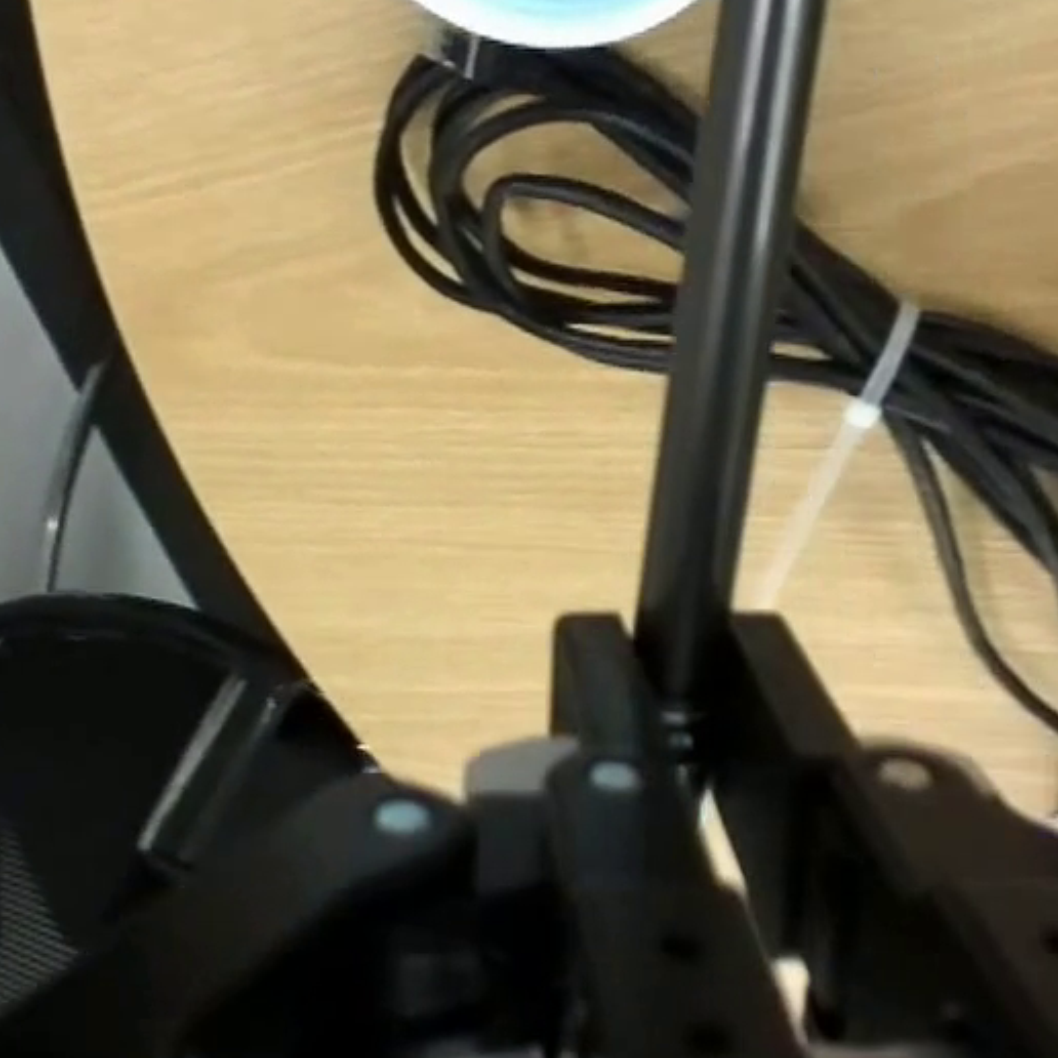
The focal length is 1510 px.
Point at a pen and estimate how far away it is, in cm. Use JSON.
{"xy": [741, 218], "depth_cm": 14.8}
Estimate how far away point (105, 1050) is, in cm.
9.4
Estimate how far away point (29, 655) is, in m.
1.38
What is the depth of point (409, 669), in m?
0.61
